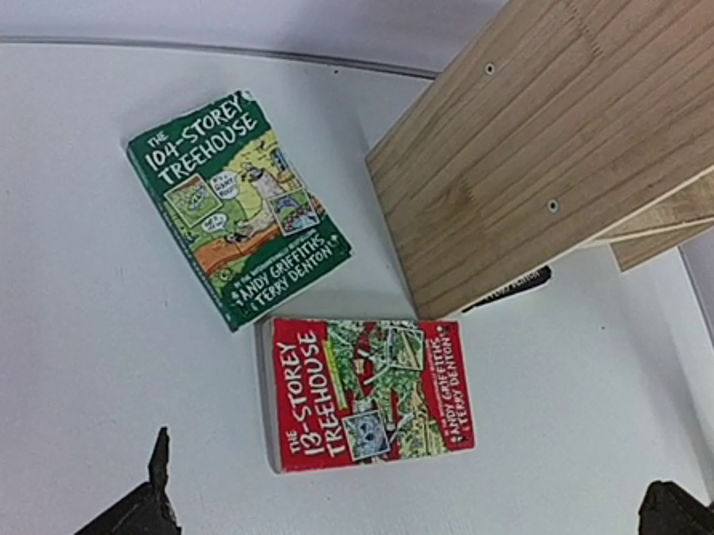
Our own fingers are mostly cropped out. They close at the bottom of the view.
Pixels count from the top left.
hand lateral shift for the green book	left: 13.6 centimeters
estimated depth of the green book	46.7 centimeters
